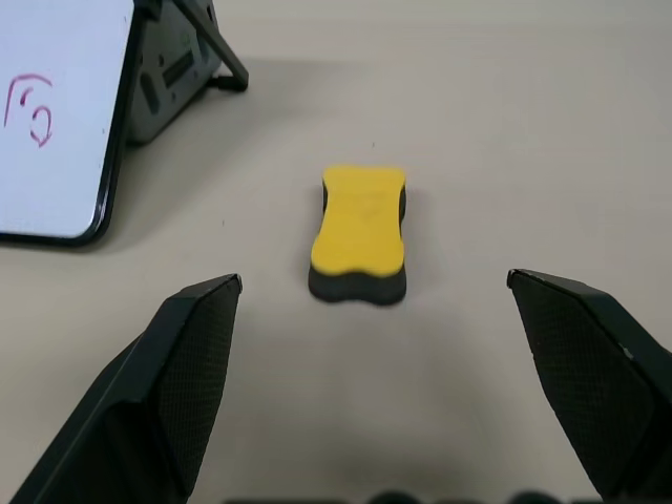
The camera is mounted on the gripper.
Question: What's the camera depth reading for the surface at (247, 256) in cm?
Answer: 18.1 cm

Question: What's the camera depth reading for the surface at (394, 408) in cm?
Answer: 12.6 cm

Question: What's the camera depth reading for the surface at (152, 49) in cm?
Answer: 21.4 cm

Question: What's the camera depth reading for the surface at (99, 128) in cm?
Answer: 18.1 cm

